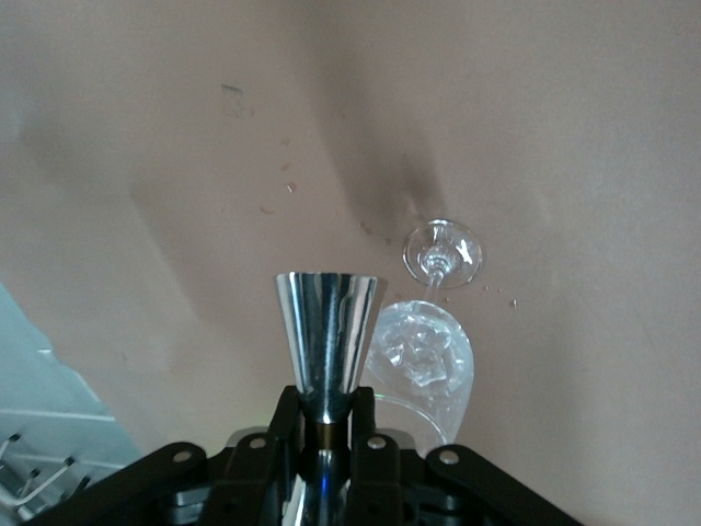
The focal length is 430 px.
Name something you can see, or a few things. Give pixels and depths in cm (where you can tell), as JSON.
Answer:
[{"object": "shiny metal jigger", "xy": [324, 341], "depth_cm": 13.4}, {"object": "wine glass", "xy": [422, 355]}]

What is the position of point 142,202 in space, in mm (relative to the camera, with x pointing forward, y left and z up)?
(453, 226, 70)

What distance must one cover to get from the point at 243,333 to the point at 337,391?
0.40 meters

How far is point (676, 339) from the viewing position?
349 mm

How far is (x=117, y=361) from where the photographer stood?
2.081 feet

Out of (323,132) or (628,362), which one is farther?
(628,362)

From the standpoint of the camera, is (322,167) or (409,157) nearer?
(409,157)

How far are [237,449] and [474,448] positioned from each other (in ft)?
1.46

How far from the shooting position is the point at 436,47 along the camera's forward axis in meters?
0.29

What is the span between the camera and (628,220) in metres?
0.31

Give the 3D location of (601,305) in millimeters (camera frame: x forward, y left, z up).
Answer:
(353, -208, -31)

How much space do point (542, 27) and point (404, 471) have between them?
0.28 metres

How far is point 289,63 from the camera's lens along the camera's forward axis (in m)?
0.33

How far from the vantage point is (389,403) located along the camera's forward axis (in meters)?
0.31

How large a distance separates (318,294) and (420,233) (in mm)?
253

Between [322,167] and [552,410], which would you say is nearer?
[322,167]

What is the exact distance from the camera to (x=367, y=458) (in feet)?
0.36

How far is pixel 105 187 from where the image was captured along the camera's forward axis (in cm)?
45.8
